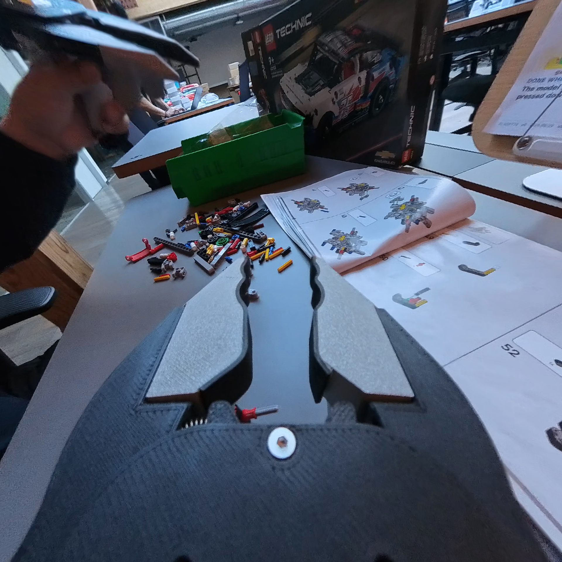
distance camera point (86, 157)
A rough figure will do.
Approx. 426cm
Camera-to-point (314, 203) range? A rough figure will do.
Approx. 40cm
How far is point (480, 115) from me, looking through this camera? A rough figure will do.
Approx. 28cm
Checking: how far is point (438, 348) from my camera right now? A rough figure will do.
Approx. 18cm
